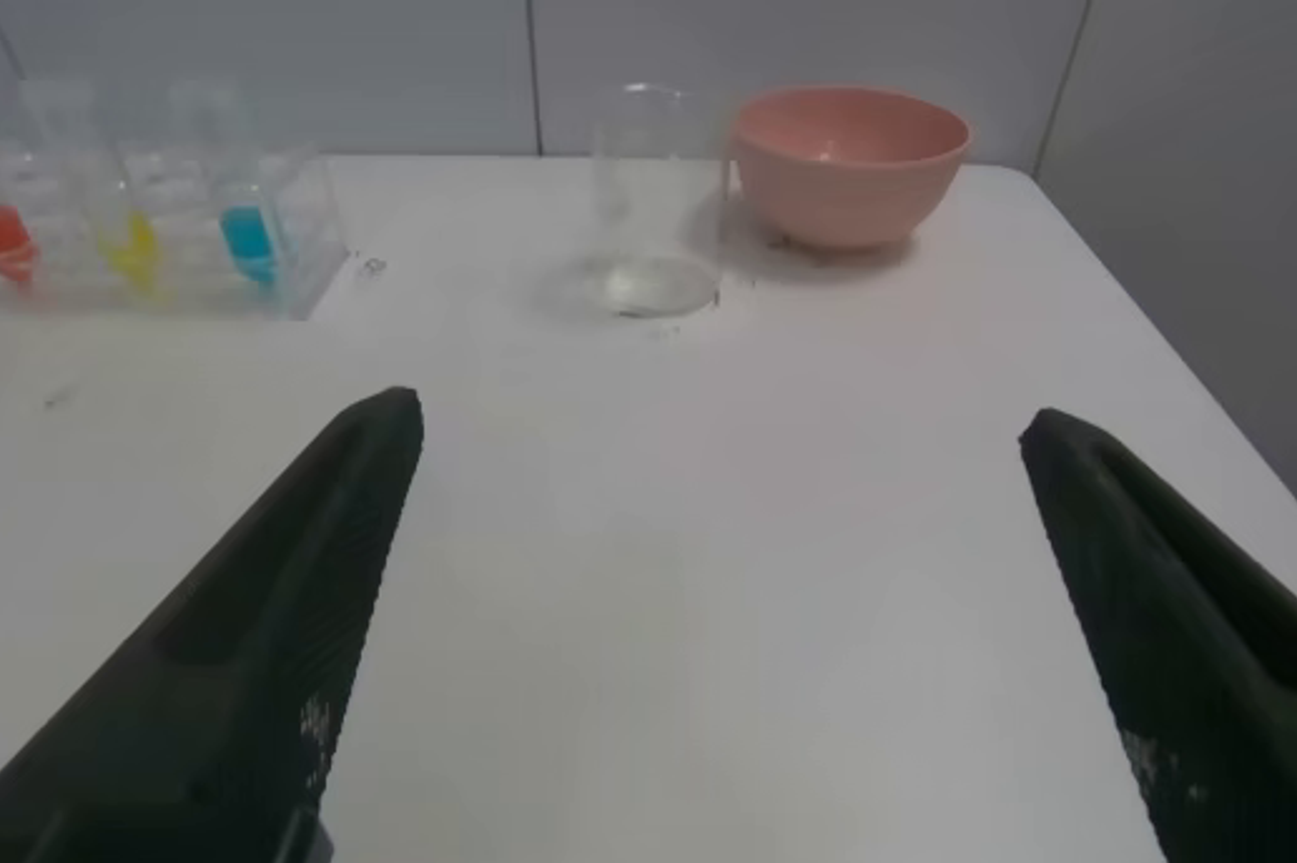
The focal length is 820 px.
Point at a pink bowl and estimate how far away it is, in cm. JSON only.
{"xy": [829, 139], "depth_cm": 56.7}
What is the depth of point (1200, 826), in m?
0.08
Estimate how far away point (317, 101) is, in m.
0.63
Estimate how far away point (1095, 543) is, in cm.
10.1
